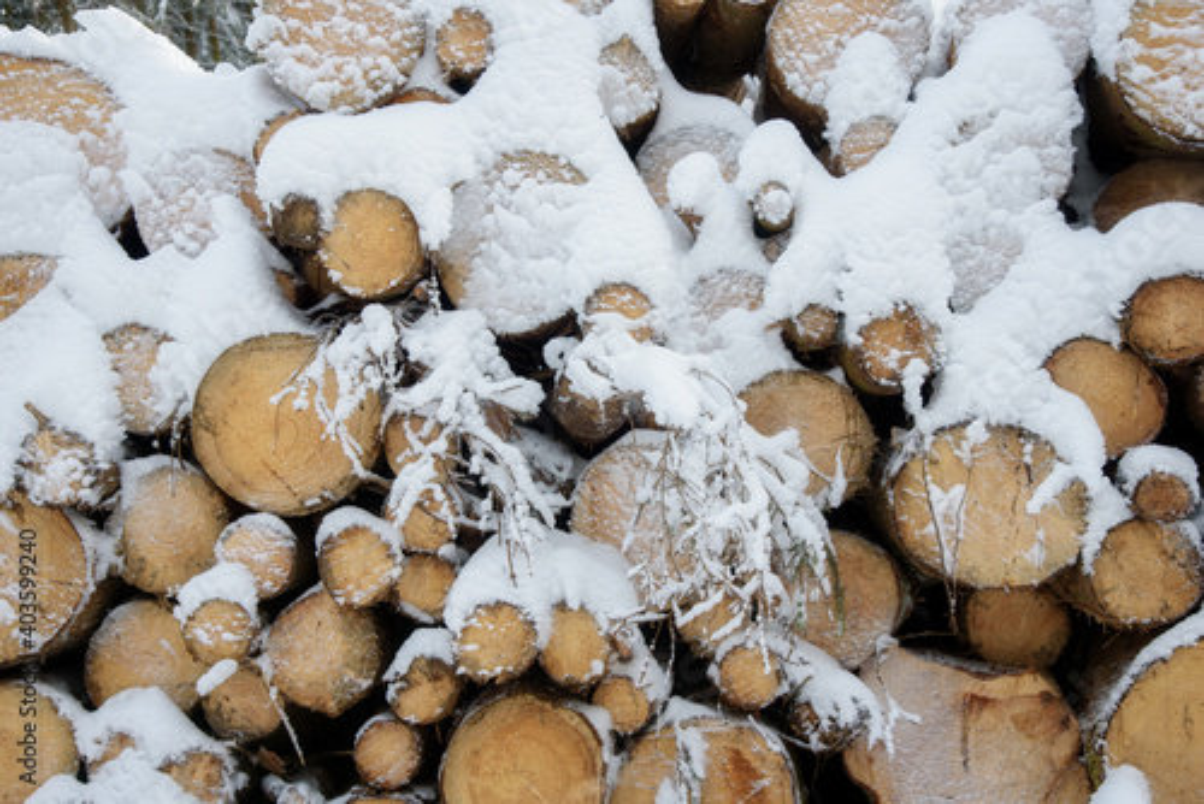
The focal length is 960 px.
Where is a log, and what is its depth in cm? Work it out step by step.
Location: (983, 509)
Edges: (887, 482), (1084, 530)
Size in the image = √((1084 - 887)² + (530 - 482)²) = 203 px
Real size ≈ 35.0 cm
Depth = focal length × real size / size in the image = 960 × 35.0 / 203 = 165.5 cm
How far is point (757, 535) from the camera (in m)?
1.560
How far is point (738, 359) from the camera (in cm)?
180.7
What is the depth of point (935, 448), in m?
1.676
